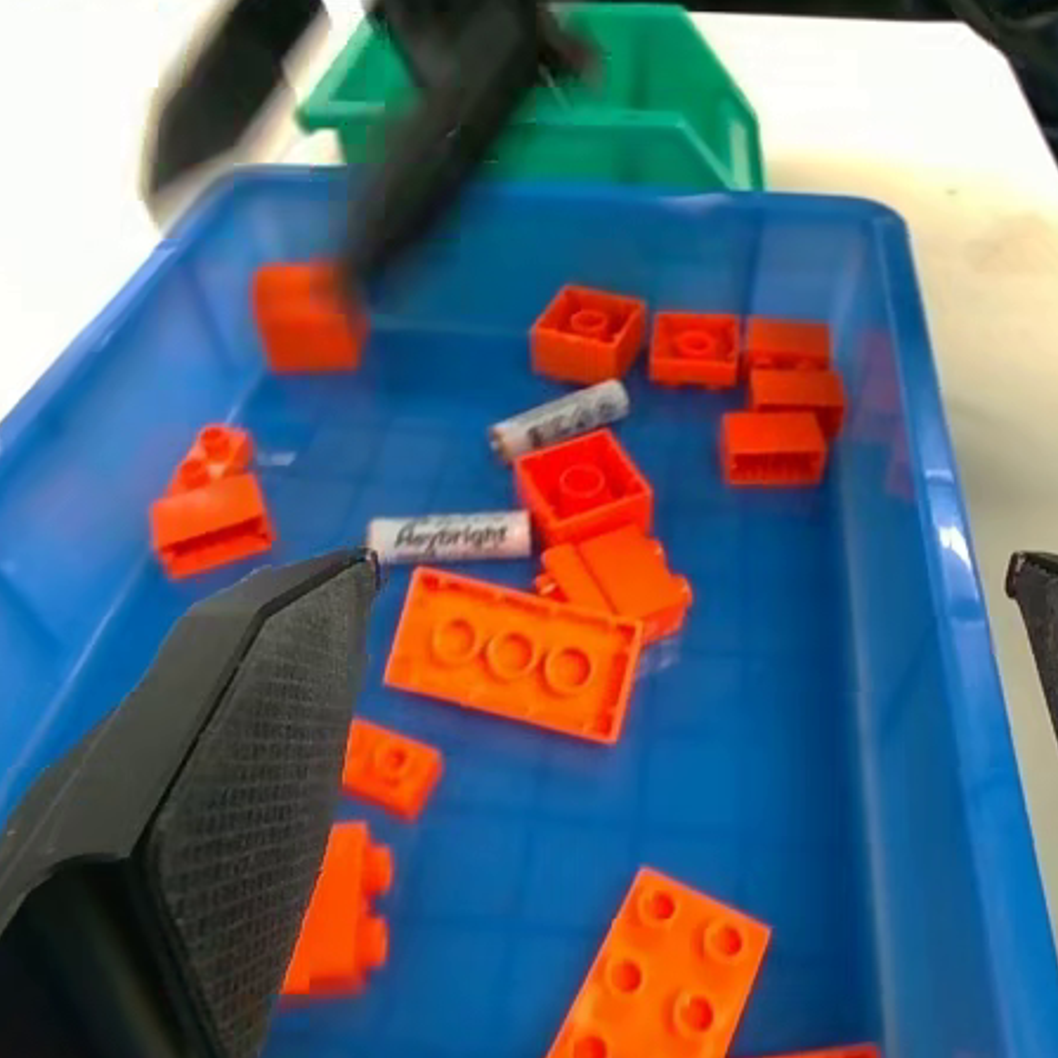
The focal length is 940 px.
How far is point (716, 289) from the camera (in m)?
0.320
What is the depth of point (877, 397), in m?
0.255
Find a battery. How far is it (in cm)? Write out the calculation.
Location: (589, 409)
Edges: (492, 446), (626, 395)
Apparent size = sqrt((626 - 492)^2 + (446 - 395)^2) = 143 px
Actual size: about 4.6 cm
Distance = focal length * actual size / apparent size = 940 * 4.6 / 143 = 30.2 cm
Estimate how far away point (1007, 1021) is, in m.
0.132
